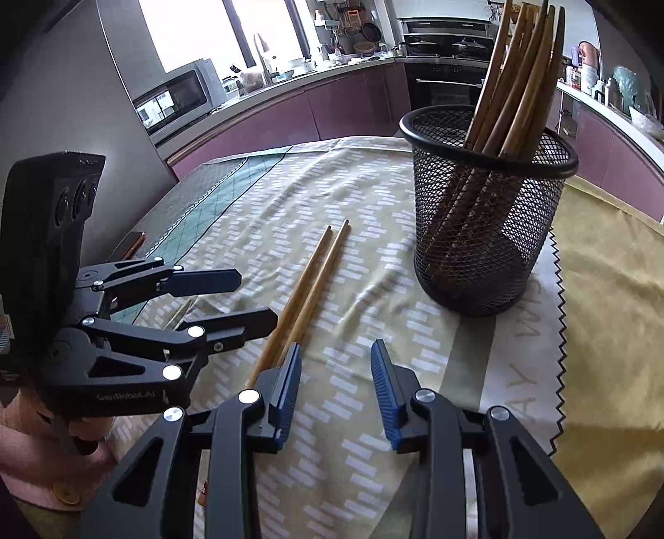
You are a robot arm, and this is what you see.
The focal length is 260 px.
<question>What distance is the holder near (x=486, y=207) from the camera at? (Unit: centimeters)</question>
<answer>8.4</answer>
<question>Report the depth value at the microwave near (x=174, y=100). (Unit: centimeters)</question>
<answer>60.7</answer>
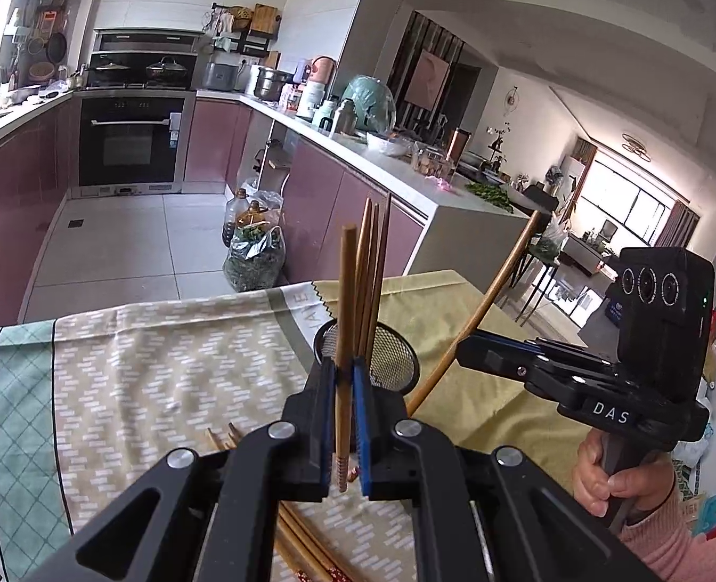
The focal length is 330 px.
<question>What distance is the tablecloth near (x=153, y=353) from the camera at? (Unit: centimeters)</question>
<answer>28.6</answer>
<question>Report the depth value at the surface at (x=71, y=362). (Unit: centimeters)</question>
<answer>22.8</answer>
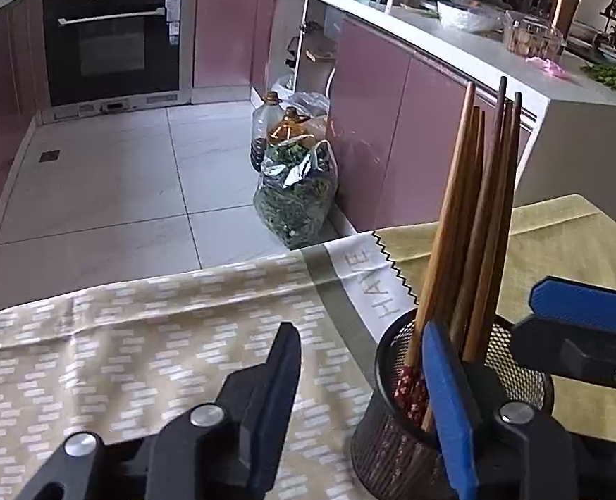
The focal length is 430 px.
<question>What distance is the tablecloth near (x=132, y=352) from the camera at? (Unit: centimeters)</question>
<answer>28.2</answer>
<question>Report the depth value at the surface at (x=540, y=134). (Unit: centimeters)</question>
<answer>63.8</answer>
